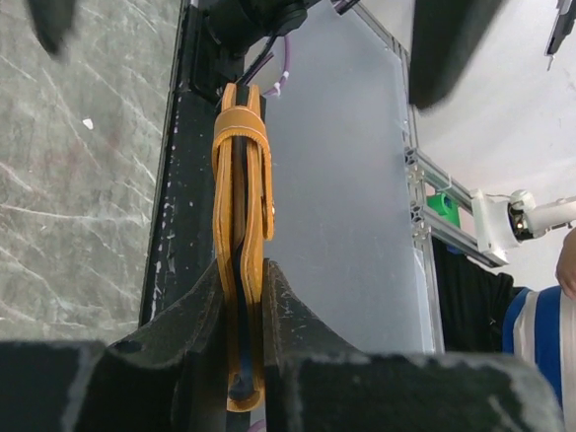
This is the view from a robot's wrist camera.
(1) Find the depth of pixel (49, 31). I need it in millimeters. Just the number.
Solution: 86
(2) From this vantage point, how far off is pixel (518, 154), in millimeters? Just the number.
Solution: 1920
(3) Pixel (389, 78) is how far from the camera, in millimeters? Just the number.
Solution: 884
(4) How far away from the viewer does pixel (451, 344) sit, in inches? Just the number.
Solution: 32.8
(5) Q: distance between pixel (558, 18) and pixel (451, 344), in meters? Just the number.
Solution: 0.573
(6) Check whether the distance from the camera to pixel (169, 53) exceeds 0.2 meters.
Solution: Yes.
